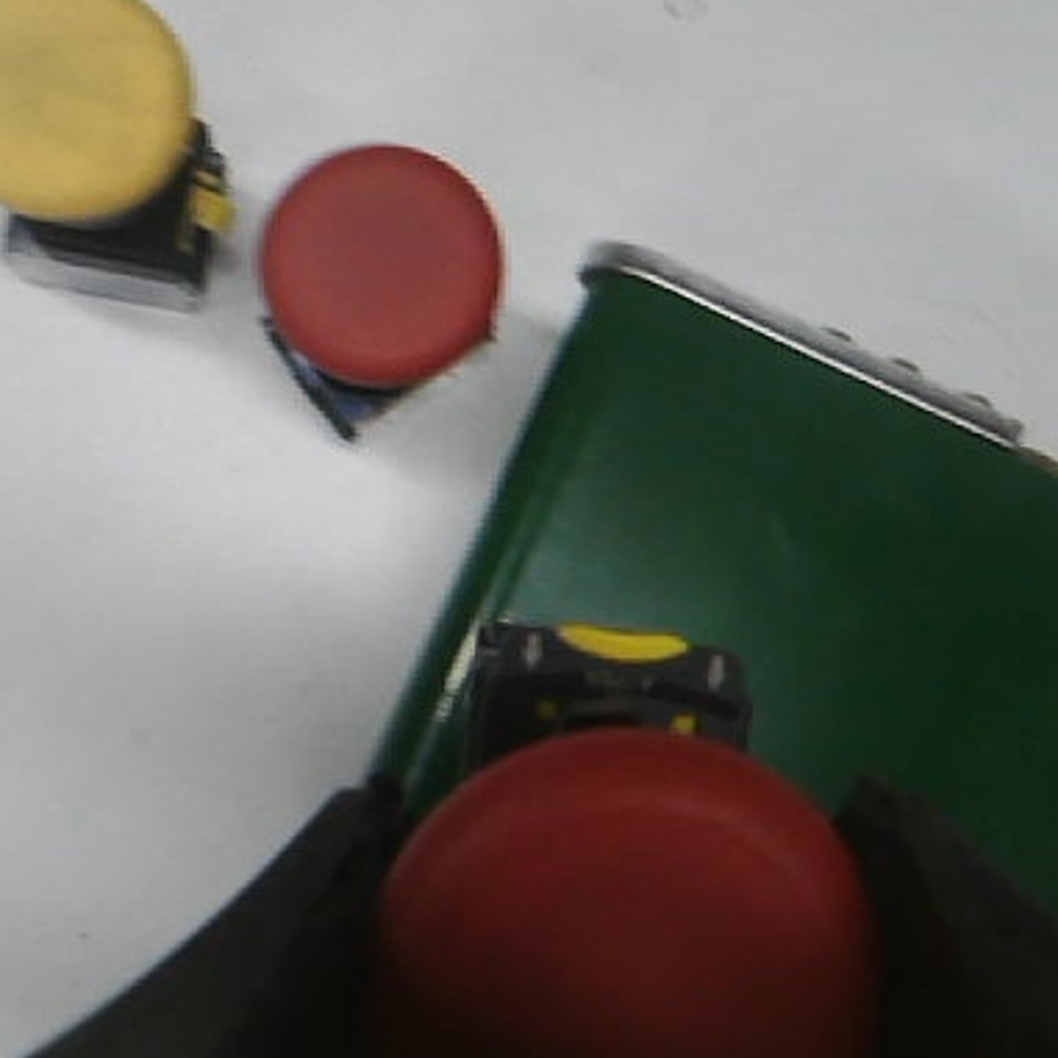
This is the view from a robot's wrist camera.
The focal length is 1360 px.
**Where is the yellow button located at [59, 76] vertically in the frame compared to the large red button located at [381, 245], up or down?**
Up

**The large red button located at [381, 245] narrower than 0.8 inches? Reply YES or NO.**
NO

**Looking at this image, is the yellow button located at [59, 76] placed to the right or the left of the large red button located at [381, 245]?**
Left

